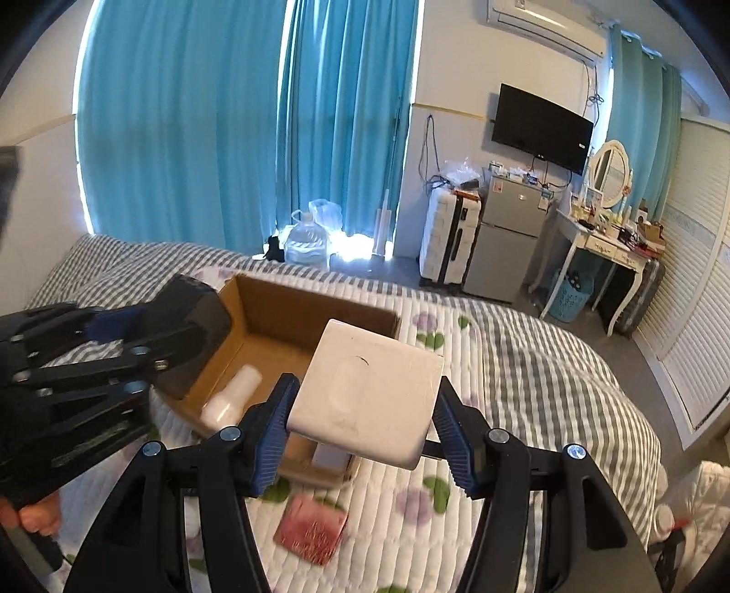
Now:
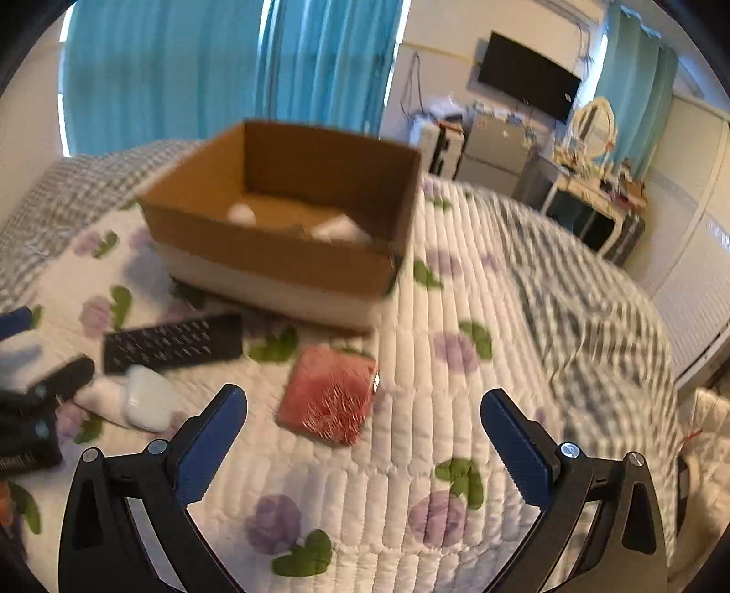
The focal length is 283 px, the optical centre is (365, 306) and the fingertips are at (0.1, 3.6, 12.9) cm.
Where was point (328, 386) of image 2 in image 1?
[309, 527]
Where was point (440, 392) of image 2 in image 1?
[391, 541]
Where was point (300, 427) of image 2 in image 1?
[290, 549]
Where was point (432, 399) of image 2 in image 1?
[384, 545]
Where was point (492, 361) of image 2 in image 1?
[445, 514]
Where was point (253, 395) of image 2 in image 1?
[257, 523]
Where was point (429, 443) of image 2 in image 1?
[375, 575]
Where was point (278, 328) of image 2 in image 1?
[275, 478]
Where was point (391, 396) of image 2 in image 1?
[353, 539]
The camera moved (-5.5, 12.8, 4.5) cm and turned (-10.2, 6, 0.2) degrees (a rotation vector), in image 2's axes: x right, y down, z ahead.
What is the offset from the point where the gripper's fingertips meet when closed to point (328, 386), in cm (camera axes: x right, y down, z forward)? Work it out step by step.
Match in image 1: (309, 527)
Lens distortion: too large to triangulate
Depth by eye ≈ 21.2 cm
Right of the camera ≈ -2.8 cm
Down from the camera ≈ 6.2 cm
Offset = (right, down, depth) − fingertips = (-2.8, 6.2, 21.2) − (0.1, 3.6, 12.9) = (-2.9, 2.6, 8.3) cm
Is that point where the fingertips would close? no
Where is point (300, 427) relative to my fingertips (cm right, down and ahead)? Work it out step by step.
Match in image 1: (290, 549)
Lens distortion: too large to triangulate
Depth by eye ≈ 19.5 cm
Right of the camera ≈ -4.8 cm
Down from the camera ≈ 9.1 cm
Offset = (right, down, depth) − fingertips = (-4.8, 9.1, 19.5) − (0.1, 3.6, 12.9) = (-4.9, 5.5, 6.6) cm
Is that point where the fingertips would close? no
